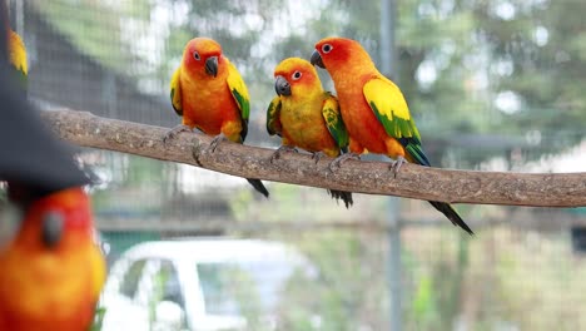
Prompt: Give me the depth of point (306, 102). Report lengths in millimetres.
Response: 1156 mm

Prompt: how far away is the sun conure parrot seen at (373, 110) from the camera in this shot
Report lengths in millimetres.
Response: 1132 mm

Prompt: How much distance separates the camera from point (341, 143)? Report lengths in millimetres.
Response: 1172 mm

